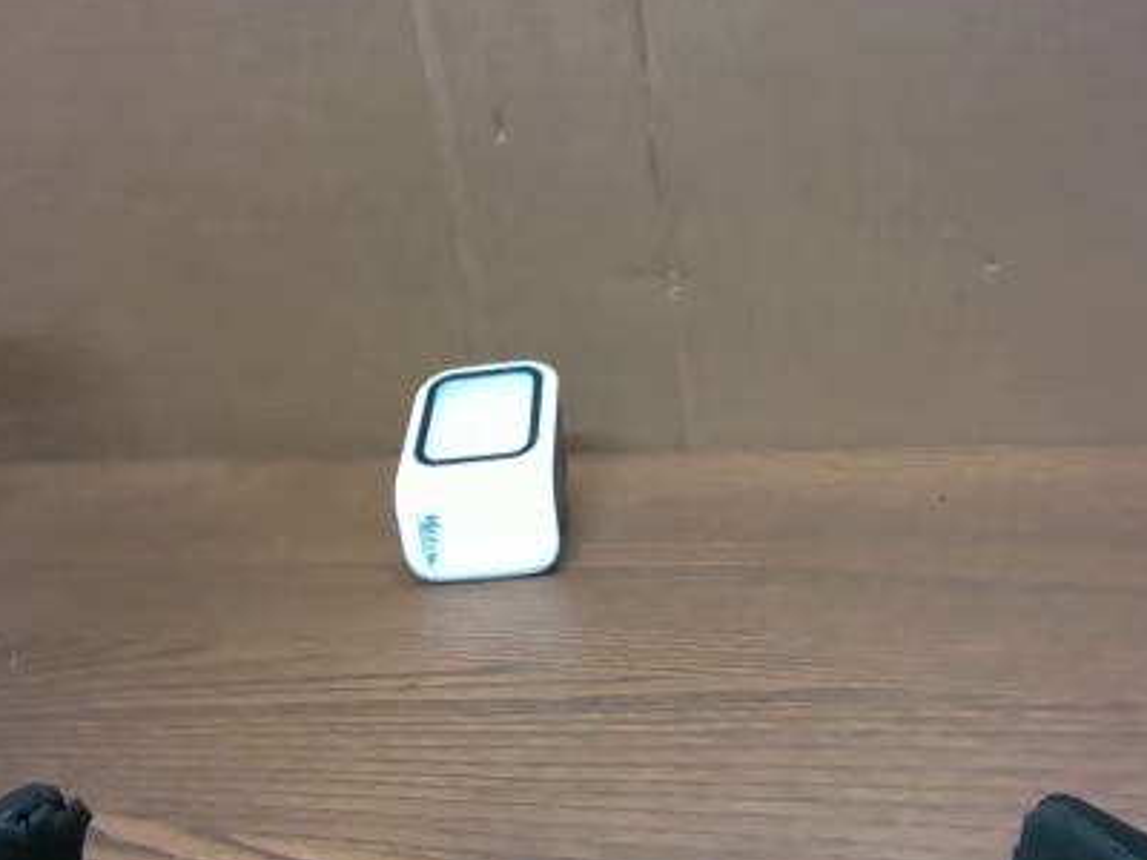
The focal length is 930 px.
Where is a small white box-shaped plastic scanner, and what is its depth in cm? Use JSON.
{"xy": [483, 442], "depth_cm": 52.9}
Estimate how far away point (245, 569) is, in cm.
58.5
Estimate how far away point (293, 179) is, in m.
0.66
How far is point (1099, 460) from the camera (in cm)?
54.9
